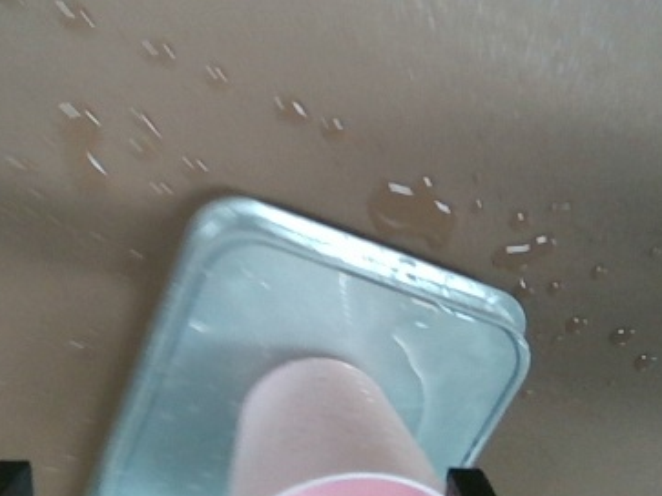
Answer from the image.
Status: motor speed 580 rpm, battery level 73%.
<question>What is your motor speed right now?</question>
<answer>My motor speed is 580 rpm.</answer>
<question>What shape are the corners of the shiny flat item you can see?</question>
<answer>Its corners are rounded.</answer>
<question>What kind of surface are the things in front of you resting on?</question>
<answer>A wet, brownish-grey surface</answer>
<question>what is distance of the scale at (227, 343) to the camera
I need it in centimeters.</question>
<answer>~27 centimeters</answer>
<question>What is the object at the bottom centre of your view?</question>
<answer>A pink cup</answer>
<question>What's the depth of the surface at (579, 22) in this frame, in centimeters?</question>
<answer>~28 centimeters</answer>
